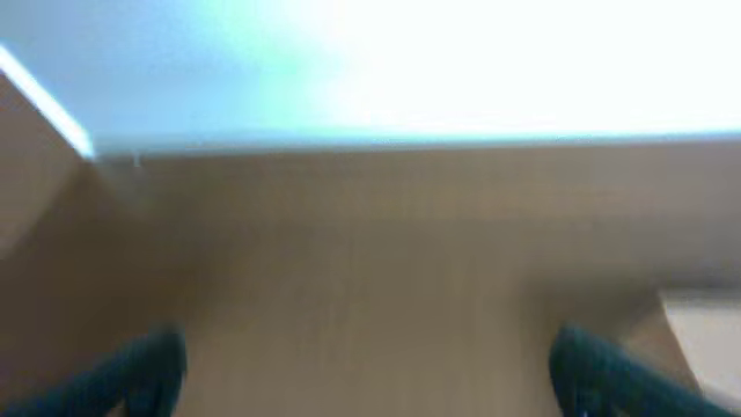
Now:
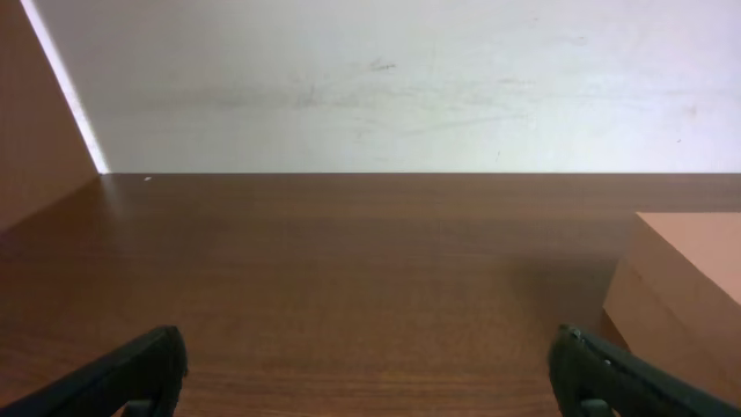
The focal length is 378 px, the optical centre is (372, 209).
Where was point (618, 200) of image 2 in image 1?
[648, 163]
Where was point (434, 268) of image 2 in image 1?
[440, 280]
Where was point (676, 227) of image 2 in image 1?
[694, 336]
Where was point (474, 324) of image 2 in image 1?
[477, 357]
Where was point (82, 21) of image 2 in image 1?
out of view
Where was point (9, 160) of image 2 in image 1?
out of view
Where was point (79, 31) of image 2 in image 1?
out of view
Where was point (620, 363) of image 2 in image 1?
on the gripper
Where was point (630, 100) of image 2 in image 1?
[692, 29]
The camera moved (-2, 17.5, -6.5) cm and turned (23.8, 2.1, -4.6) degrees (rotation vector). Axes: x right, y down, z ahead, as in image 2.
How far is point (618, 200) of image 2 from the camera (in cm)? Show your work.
Match in image 1: (648, 163)
Lens distortion: small
Without the rotation = (648, 163) rotated by (-23.8, -2.1, 4.6) degrees = (636, 345)
Parallax in y = 345 − 200 = 145 px
Pixels from centre = 345 − 209 = 136 px
Depth = (focal length × move down − pixels from centre × move ahead) ÷ parallax = (378 × 17.5 − 136 × (-6.5)) ÷ 145 = (6615 − (-884)) ÷ 145 = 7499 ÷ 145 = 51.7 cm
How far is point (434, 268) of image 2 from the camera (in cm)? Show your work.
Match in image 1: (440, 280)
Lens distortion: small
Without the rotation = (440, 280) rotated by (-23.8, -2.1, 4.6) degrees = (423, 473)
Parallax in y = 473 − 268 = 205 px
Pixels from centre = 473 − 209 = 264 px
Depth = (focal length × move down − pixels from centre × move ahead) ÷ parallax = (378 × 17.5 − 264 × (-6.5)) ÷ 205 = (6615 − (-1716)) ÷ 205 = 8331 ÷ 205 = 40.6 cm
